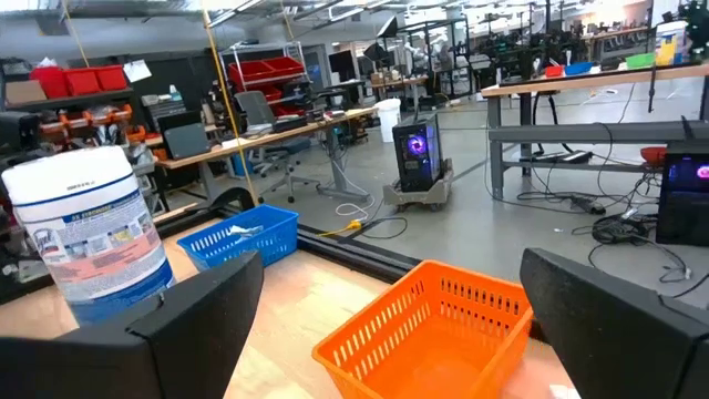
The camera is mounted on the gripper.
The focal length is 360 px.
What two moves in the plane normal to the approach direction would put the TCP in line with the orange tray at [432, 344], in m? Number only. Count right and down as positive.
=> (0.056, 0.176)
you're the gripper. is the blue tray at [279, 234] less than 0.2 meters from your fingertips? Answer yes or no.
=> no
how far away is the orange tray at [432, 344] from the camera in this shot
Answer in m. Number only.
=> 0.319
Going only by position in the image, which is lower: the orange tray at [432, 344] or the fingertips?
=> the orange tray at [432, 344]
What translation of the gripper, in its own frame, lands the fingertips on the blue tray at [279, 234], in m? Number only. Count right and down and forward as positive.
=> (-0.125, 0.174, 0.378)
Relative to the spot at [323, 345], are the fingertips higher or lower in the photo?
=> higher
